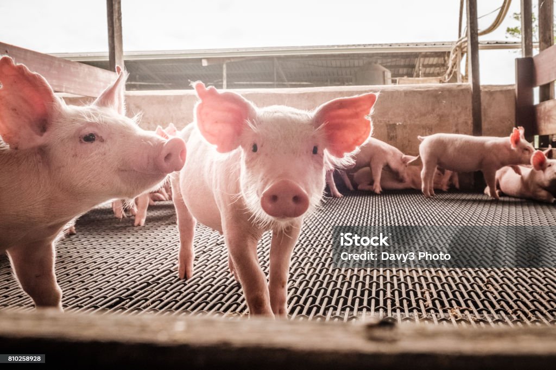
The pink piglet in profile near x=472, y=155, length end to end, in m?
0.60m.
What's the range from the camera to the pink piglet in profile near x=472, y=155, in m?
2.39m.
